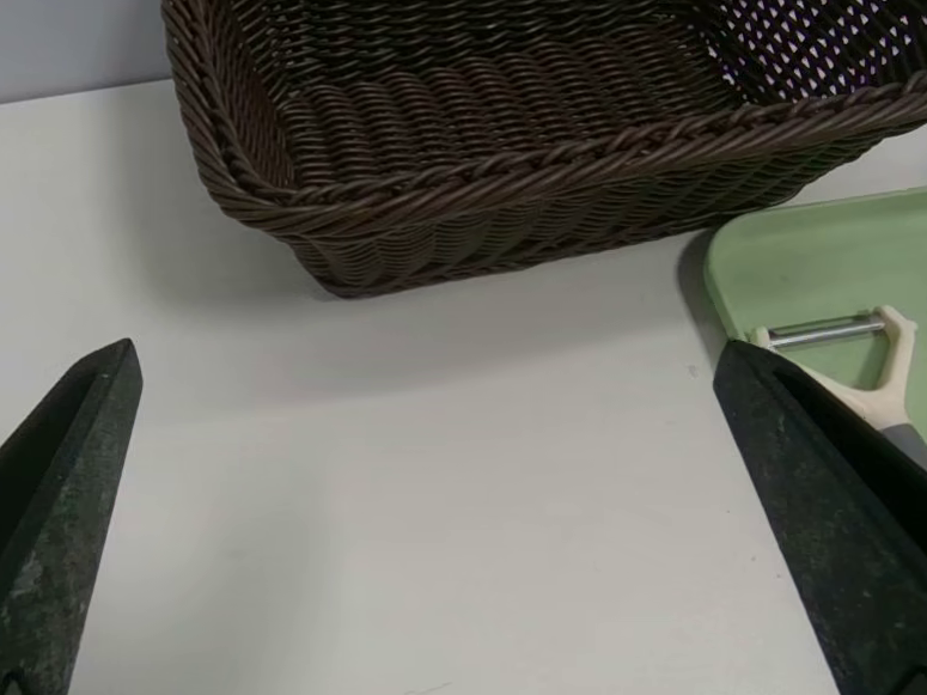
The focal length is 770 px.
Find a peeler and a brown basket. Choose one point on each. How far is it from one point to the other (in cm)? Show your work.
Peeler: at (889, 403), depth ~ 29.5 cm
Brown basket: at (464, 119), depth ~ 38.8 cm
Gap across the image ~ 20.7 cm
Depth gap = 38.8 - 29.5 = 9.3 cm
Straight-line distance = sqrt(gap across the image**2 + depth gap**2) = sqrt(20.7**2 + 9.3**2) = 22.7 cm
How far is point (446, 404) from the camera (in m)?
0.323
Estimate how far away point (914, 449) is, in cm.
28.3
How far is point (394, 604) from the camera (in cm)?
28.4
